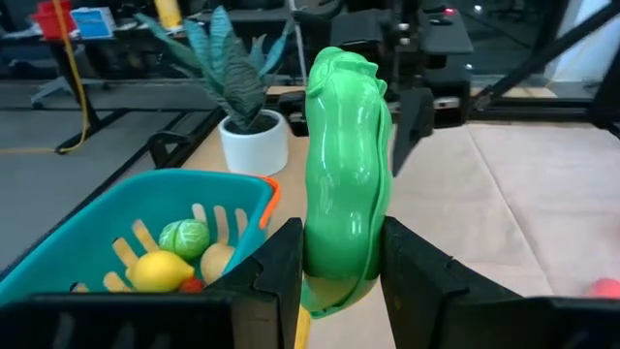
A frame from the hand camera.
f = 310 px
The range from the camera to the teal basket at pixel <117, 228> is 12.0 inches.
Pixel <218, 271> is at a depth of 11.8 inches.
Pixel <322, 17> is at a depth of 32.8 inches.
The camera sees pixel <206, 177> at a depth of 13.2 inches.
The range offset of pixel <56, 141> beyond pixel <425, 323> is 93.2 inches.
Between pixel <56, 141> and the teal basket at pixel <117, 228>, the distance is 111.1 inches.
